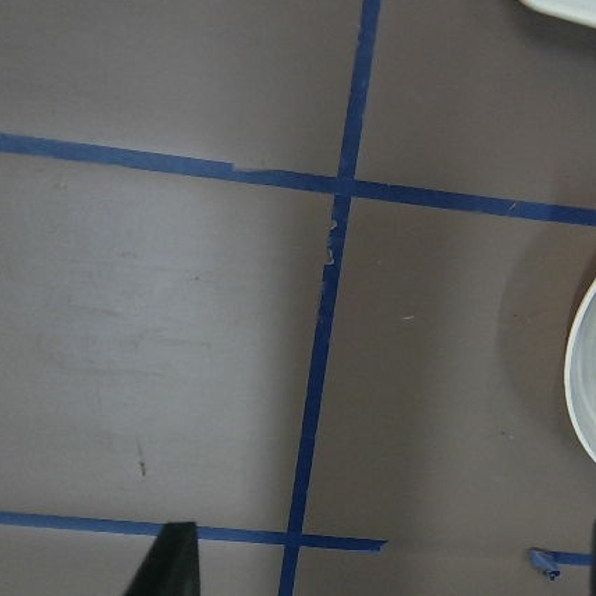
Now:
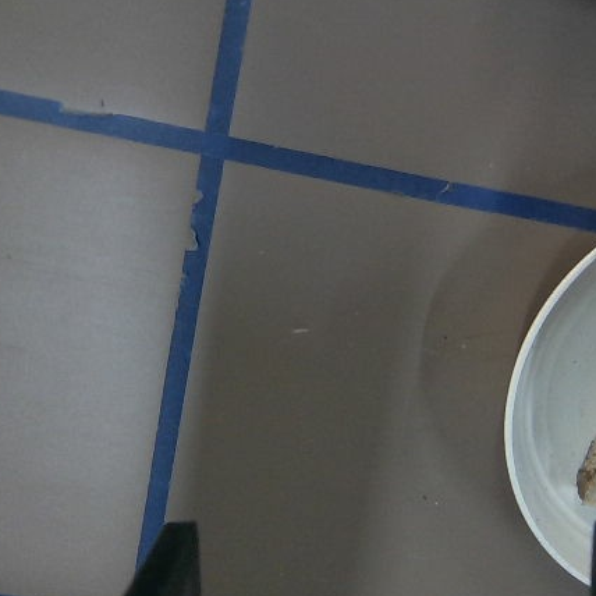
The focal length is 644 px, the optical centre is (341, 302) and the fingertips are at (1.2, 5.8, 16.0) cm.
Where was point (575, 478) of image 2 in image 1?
out of view
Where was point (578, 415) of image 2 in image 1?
out of view
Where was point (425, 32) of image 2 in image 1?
[495, 94]
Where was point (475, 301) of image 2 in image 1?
[537, 287]
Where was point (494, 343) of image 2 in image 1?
[551, 317]
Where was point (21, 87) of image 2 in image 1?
[204, 155]
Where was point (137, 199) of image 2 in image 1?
[289, 230]
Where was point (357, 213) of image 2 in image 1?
[448, 228]
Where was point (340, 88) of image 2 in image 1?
[434, 139]
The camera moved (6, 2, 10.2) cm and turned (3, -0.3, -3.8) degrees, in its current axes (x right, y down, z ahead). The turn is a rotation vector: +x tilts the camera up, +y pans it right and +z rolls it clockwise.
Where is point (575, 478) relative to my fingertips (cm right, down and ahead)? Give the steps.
In image 1: out of view, so can't triangulate
Estimated depth ≈ 30.6 cm
Right of the camera = (x - centre x) * depth / focal length = (575 - 341) * 30.6 / 644 = 11.1 cm
Down from the camera = (y - centre y) * depth / focal length = (478 - 302) * 30.6 / 644 = 8.4 cm
Offset = (right, down, depth) - fingertips = (11.1, 8.4, 30.6) - (1.2, 5.8, 16.0) = (9.9, 2.6, 14.6) cm
Between the fingers? no
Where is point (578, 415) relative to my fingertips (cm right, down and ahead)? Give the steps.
In image 1: out of view, so can't triangulate
Estimated depth ≈ 30.1 cm
Right of the camera = (x - centre x) * depth / focal length = (578 - 341) * 30.1 / 644 = 11.1 cm
Down from the camera = (y - centre y) * depth / focal length = (415 - 302) * 30.1 / 644 = 5.3 cm
Offset = (right, down, depth) - fingertips = (11.1, 5.3, 30.1) - (1.2, 5.8, 16.0) = (9.9, -0.5, 14.1) cm
Between the fingers? no
